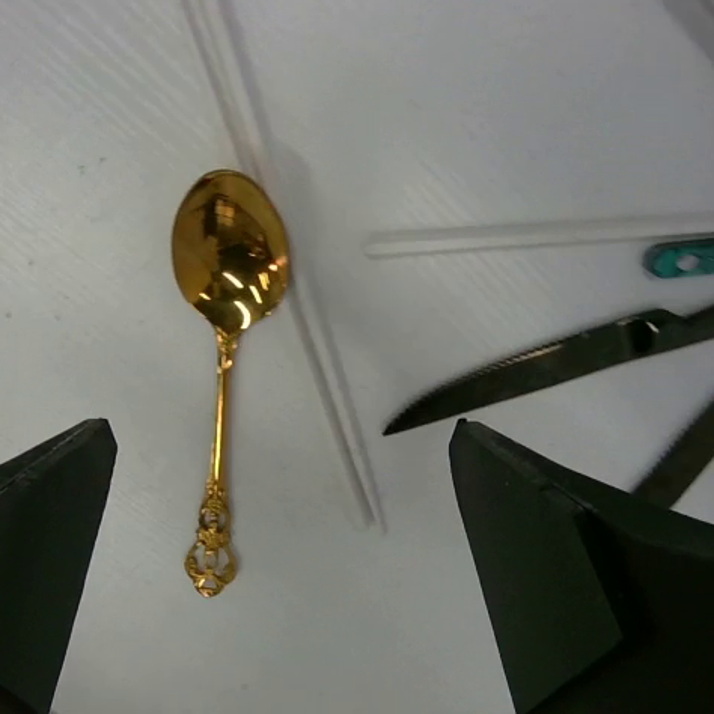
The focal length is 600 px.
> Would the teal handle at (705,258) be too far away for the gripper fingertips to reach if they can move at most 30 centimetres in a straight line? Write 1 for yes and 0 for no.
0
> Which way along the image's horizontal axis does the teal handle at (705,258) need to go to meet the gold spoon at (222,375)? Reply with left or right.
left
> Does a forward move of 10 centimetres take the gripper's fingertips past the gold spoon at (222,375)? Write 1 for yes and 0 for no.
1
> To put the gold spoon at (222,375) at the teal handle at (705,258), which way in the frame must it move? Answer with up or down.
up
